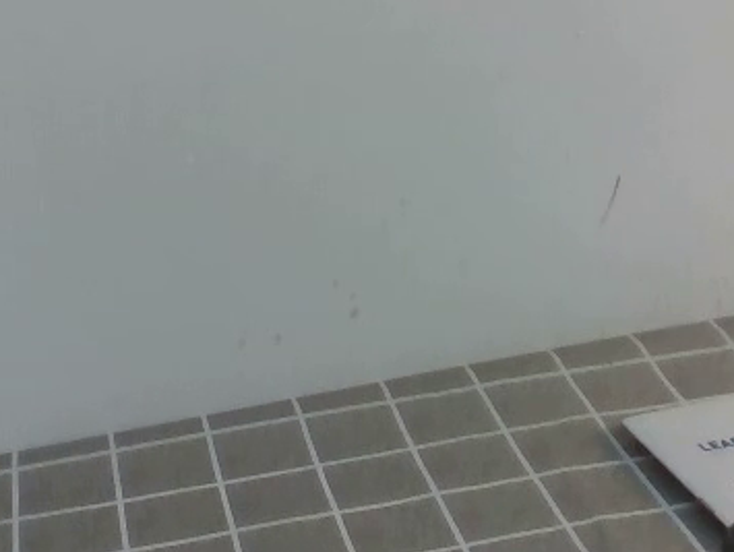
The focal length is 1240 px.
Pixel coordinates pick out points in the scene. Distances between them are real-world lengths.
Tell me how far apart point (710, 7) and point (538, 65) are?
93 mm

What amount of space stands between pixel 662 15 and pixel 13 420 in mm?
391

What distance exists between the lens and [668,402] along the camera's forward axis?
0.66m

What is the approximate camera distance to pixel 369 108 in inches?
24.26

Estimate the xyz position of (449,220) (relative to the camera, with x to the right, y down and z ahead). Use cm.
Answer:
(4.4, -2.9, 66.0)

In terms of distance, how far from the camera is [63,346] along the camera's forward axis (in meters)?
0.63

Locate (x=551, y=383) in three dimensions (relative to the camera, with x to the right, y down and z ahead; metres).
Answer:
(0.100, 0.059, 0.682)

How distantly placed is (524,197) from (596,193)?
4.2cm

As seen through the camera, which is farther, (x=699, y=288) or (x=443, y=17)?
(x=699, y=288)

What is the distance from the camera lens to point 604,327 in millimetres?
723

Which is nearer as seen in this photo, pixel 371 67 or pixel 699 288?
pixel 371 67

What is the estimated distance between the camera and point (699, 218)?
0.70 metres

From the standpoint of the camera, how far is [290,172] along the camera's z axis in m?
0.62

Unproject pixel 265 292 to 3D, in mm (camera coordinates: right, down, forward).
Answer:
(-53, 9, 650)

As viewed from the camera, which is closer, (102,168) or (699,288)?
(102,168)

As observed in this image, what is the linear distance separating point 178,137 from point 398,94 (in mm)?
110

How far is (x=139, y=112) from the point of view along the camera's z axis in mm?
583

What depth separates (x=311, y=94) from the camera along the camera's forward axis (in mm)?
604

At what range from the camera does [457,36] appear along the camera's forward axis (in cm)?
61.2

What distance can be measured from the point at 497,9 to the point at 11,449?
1.103ft

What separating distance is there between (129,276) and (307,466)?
0.430ft
